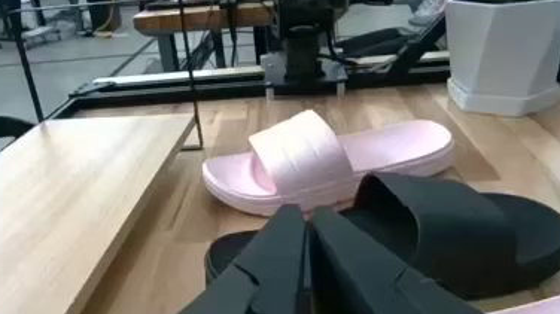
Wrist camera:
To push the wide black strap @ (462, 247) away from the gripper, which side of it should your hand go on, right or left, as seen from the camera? Left
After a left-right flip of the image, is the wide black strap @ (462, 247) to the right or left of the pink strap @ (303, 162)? Left
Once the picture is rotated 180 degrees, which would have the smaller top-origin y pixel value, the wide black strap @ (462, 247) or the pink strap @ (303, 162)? The wide black strap
